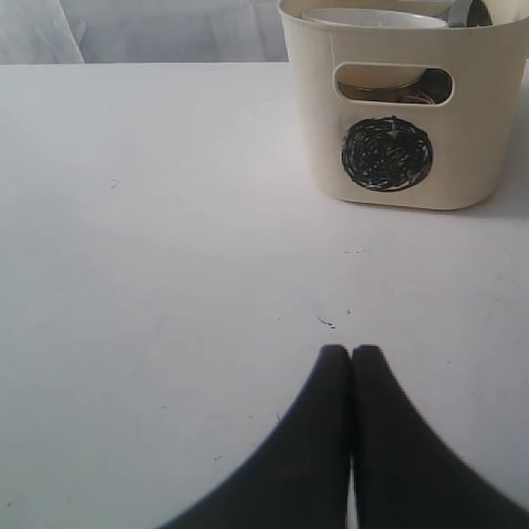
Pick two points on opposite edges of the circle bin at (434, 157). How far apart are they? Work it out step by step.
True size ≈ 15.2 cm
Opposite edges: (298, 104), (516, 104)
Size in pixels = 516 − 298 = 218 px
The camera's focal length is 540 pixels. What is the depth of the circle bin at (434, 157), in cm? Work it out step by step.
Depth = focal length × true size ÷ size in pixels = 540 × 15.2 ÷ 218 = 37.7 cm
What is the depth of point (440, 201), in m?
0.410
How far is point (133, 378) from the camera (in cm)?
30.8
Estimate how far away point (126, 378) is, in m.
0.309
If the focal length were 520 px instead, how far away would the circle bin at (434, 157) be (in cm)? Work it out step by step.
Depth = focal length × true size ÷ size in pixels = 520 × 15.2 ÷ 218 = 36.3 cm
